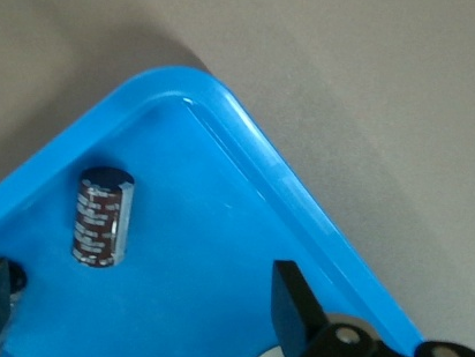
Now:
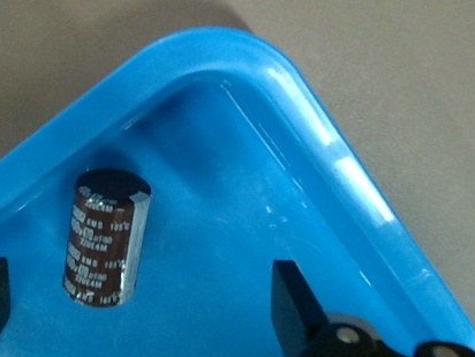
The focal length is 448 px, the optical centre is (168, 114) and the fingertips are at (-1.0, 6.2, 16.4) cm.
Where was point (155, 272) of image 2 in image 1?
[141, 241]
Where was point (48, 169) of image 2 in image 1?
[56, 172]
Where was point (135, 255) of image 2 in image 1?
[125, 229]
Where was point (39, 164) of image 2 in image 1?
[48, 169]
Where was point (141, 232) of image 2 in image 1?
[128, 212]
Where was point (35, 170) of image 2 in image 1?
[45, 174]
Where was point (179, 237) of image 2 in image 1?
[157, 215]
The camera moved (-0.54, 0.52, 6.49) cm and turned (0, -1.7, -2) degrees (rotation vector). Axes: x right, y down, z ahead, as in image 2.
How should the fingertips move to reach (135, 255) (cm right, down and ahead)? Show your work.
In image 1: (125, 229)
Lens distortion: small
Corrected for the turn = (125, 229) rotated by (0, 1.7, 2) degrees = (134, 227)
Disparity in y = 227 − 255 = -28 px
Pixels from centre = 227 − 114 = 113 px
Depth = (focal length × move down − pixels from centre × move ahead) ÷ disparity = (448 × 0.52 − 113 × 6.49) ÷ (-28) = (232.96 − 733.37) ÷ (-28) = -500.41 ÷ (-28) = 17.9 cm
Right of the camera = (x − centre x) × depth ÷ focal length = (135 − 168) × 17.9 ÷ 448 = -1.3 cm
Down from the camera = (y − centre y) × depth ÷ focal length = (255 − 114) × 17.9 ÷ 448 = 5.6 cm
Offset = (right, down, depth) − fingertips = (-1.3, 5.6, 17.9) − (-1.0, 6.2, 16.4) = (-0.3, -0.6, 1.5) cm
Between the fingers? no
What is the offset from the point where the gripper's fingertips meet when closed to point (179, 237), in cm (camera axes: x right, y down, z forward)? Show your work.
In image 1: (157, 215)
Lens distortion: small
Corrected for the turn = (157, 215) rotated by (0, 1.7, 2) degrees = (167, 215)
Disparity in y = 215 − 237 = -22 px
Pixels from centre = 215 − 114 = 101 px
Depth = (focal length × move down − pixels from centre × move ahead) ÷ disparity = (448 × 0.52 − 101 × 6.49) ÷ (-22) = (232.96 − 655.49) ÷ (-22) = -422.53 ÷ (-22) = 19.2 cm
Right of the camera = (x − centre x) × depth ÷ focal length = (179 − 168) × 19.2 ÷ 448 = 0.5 cm
Down from the camera = (y − centre y) × depth ÷ focal length = (237 − 114) × 19.2 ÷ 448 = 5.3 cm
Offset = (right, down, depth) − fingertips = (0.5, 5.3, 19.2) − (-1.0, 6.2, 16.4) = (1.5, -0.9, 2.8) cm
Between the fingers? no
